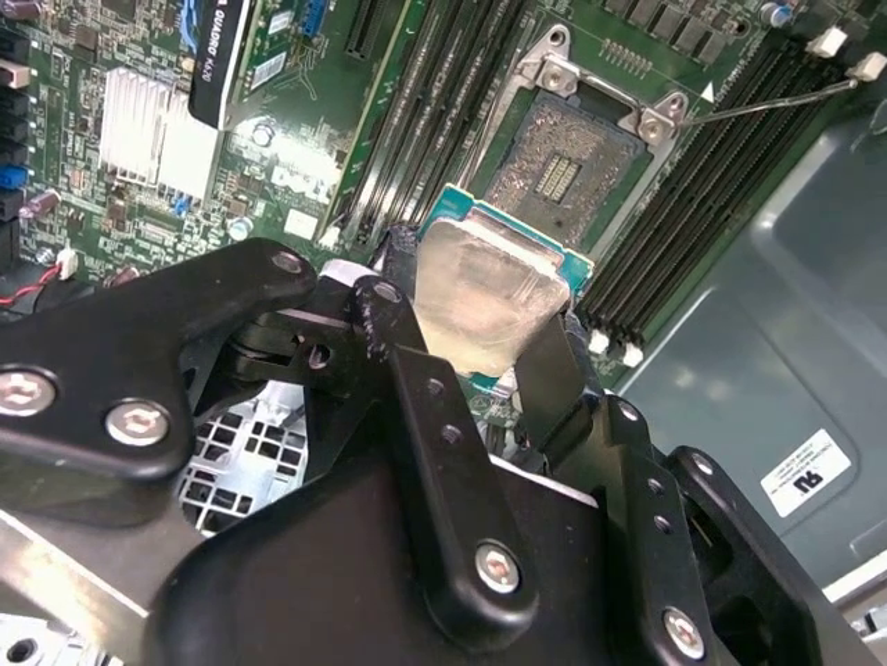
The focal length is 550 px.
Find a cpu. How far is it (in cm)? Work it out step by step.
Position in the image: (485, 289)
Opposite edges: (416, 256), (539, 327)
Span in the image = √((539 - 416)² + (327 - 256)²) = 142 px
Real span ≈ 3.9 cm
Depth = focal length · real span / span in the image = 550 · 3.9 / 142 = 15.1 cm
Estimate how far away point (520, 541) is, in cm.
6.7
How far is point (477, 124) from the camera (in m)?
0.23
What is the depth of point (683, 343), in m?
0.27
